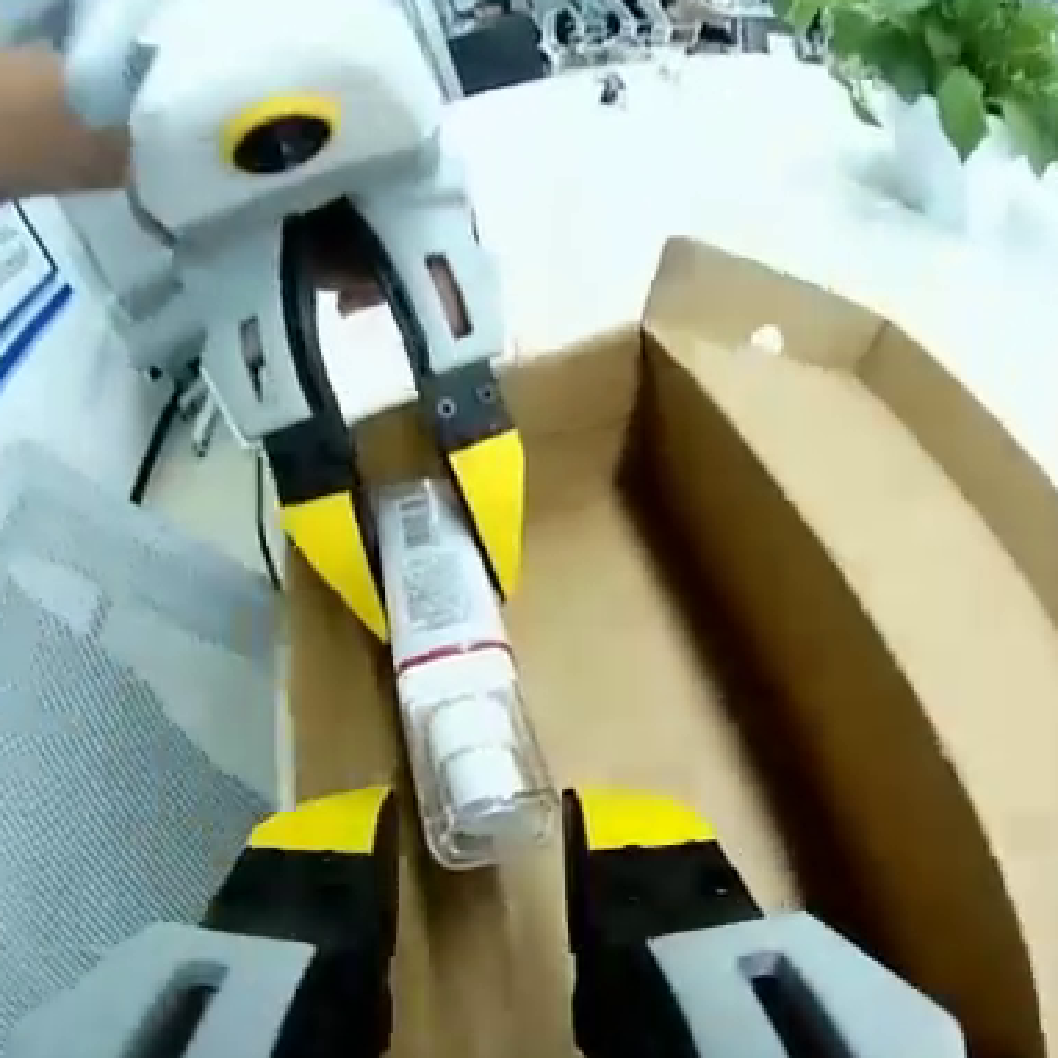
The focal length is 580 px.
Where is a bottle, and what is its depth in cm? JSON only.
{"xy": [483, 782], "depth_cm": 10.8}
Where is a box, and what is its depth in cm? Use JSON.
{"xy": [815, 613], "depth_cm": 15.0}
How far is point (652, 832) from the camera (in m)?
0.083
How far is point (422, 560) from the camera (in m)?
0.156
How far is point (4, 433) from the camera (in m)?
1.248
